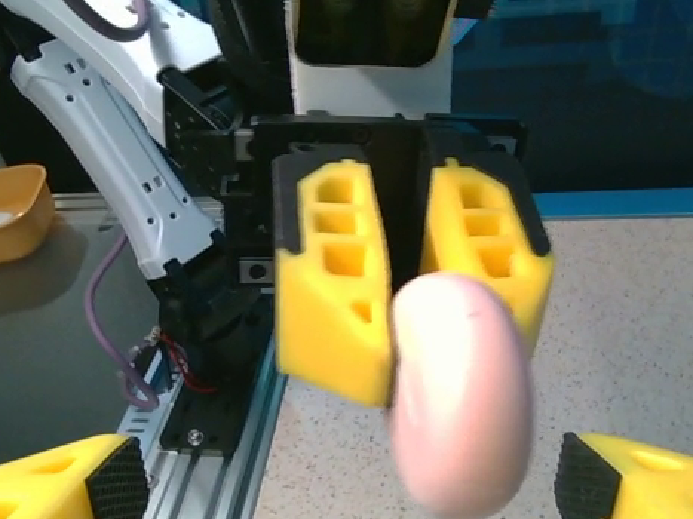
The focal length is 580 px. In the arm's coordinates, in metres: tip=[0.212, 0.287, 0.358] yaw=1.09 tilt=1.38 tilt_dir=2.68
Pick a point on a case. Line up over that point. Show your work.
Case: pixel (459, 392)
Where the gripper would land: below the image
Offset right in the image ≈ 0.019 m
Offset up in the image ≈ 0.013 m
Image right, in the arm's axes = (cos(yaw), sin(yaw)) = (cos(1.09), sin(1.09)) = (0.462, 0.887)
Image up, in the arm's axes = (-sin(yaw), cos(yaw)) = (-0.887, 0.462)
Move = offset right × image right + offset up × image up = 0.019 × (0.462, 0.887) + 0.013 × (-0.887, 0.462) = (-0.003, 0.023) m
Target = tip + move = (0.212, 0.287) + (-0.003, 0.023) = (0.209, 0.310) m
Length of the move = √((-0.003)² + 0.023²) = 0.023 m
Lined up before the move (within 0.02 m)? 0.023 ≥ 0.02, so no
